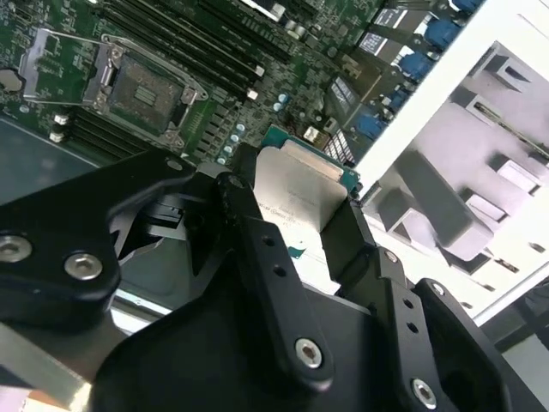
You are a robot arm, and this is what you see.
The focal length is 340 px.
### Does the surface at 322,126 or the surface at 202,269 sit farther from the camera? Return JSON.
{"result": "surface at 322,126"}

### 20 inches — is the surface at 28,179 closer than that to the camera? Return JSON.
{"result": true}

### How far back from the lens is the surface at 327,391? Answer in inches. Return JSON.
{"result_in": 2.5}

### I'd like the distance from the camera to the surface at 298,112. Answer in inches. Return JSON.
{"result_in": 12.9}

### Does the camera see the surface at 462,344 from a shorter distance than the surface at 50,104? Return JSON.
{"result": true}

### Distance of the surface at 327,391 relative to the surface at 322,126? Answer in inches. Return JSON.
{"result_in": 11.3}

